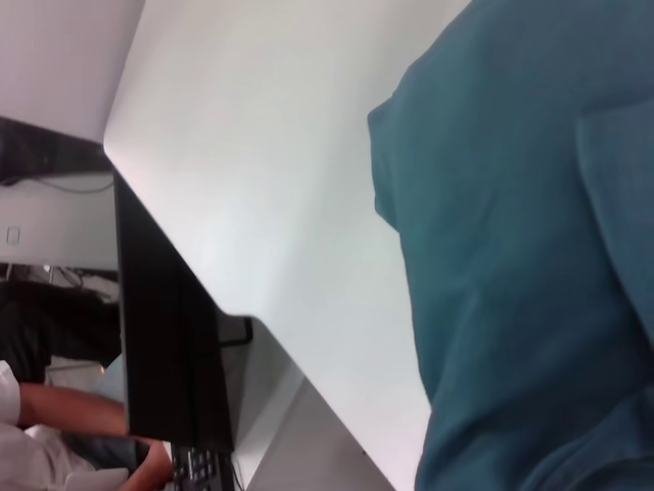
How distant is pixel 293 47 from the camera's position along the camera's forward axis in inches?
19.03

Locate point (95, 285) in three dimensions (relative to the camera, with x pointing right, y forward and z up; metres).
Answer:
(-0.731, 1.919, -0.118)

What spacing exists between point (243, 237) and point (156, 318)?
286 mm

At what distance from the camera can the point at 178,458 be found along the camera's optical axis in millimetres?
878

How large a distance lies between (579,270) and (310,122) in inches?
10.96

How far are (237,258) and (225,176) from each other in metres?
0.08

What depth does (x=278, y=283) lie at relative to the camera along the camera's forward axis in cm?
44.7

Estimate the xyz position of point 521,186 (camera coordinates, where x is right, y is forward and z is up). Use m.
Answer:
(0.068, 0.224, 0.022)

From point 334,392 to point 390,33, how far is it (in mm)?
228

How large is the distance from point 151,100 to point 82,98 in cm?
15.0

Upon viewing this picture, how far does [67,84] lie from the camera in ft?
2.53

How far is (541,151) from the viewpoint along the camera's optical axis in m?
0.23

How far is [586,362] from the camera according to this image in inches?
8.14

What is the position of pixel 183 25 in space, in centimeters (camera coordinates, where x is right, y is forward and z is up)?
(-15.6, 65.0, 23.1)

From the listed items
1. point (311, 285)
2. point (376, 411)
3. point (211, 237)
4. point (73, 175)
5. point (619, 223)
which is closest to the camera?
point (619, 223)

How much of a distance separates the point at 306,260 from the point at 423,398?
137mm

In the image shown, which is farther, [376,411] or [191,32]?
[191,32]

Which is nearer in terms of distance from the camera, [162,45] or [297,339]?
[297,339]

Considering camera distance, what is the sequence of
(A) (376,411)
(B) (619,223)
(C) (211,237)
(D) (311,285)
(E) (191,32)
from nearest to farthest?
(B) (619,223), (A) (376,411), (D) (311,285), (C) (211,237), (E) (191,32)

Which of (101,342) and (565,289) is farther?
(101,342)

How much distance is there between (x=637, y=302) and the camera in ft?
0.66

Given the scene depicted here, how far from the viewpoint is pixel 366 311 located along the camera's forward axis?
1.219ft

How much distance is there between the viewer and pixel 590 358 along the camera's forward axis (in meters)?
0.21
